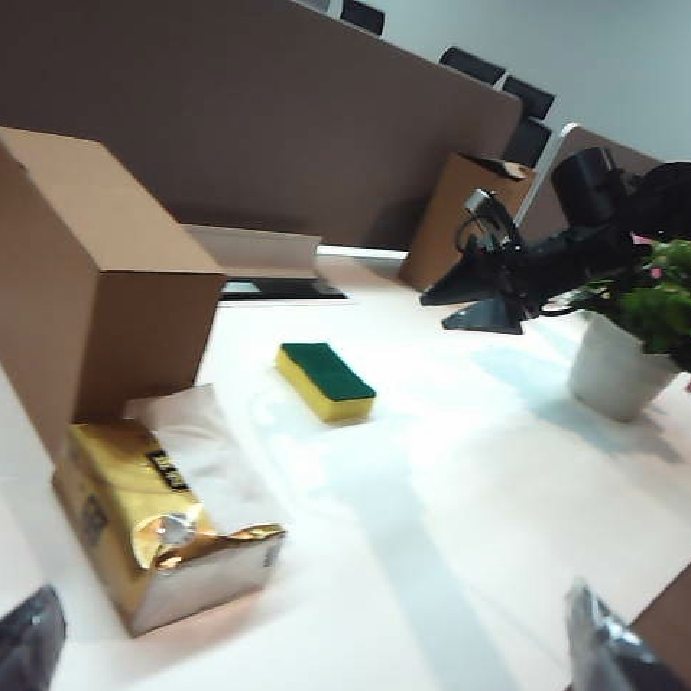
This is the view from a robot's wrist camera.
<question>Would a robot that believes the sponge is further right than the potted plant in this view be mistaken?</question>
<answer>yes</answer>
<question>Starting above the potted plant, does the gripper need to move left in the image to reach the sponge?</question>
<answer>yes</answer>
